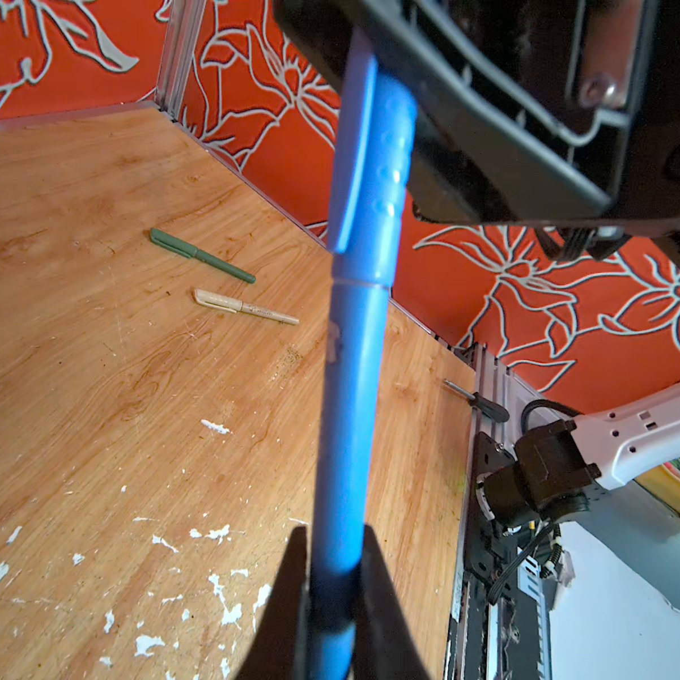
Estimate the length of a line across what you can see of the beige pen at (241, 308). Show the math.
True size ~ 13.6 cm
Opposite edges: (192, 294), (296, 324)
Size in the image = sqrt((296 - 192)**2 + (324 - 294)**2) = 108 px
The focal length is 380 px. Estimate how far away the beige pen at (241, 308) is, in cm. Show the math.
Distance from the camera = focal length * true size / size in the image = 380 * 13.6 / 108 = 47.9 cm
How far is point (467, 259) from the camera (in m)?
0.677
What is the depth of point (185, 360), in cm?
40.1
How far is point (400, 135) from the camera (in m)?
0.074
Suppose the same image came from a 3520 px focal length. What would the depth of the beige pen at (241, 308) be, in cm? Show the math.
Distance from the camera = focal length * true size / size in the image = 3520 * 13.6 / 108 = 443.3 cm
